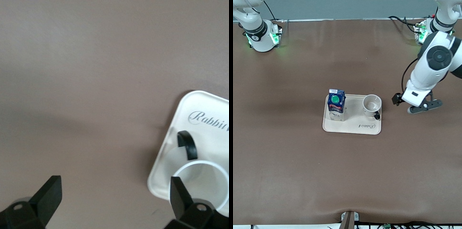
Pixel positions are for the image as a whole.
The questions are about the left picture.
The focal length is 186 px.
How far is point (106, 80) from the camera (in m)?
0.33
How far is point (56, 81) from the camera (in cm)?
33.6
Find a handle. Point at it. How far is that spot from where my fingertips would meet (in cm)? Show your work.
Where the fingertips would meet: pixel (115, 186), depth ≈ 16.4 cm
Handle: pixel (186, 144), depth ≈ 28.1 cm
Forward = object depth - fingertip depth = 28.1 - 16.4 = 11.7 cm
Right of the fingertips ≈ 10.1 cm
Down from the fingertips ≈ -1.9 cm
Total distance = √(forward² + right² + down²) = √(11.7² + 10.1² + (-1.9)²) = 15.6 cm
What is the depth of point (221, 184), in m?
0.30
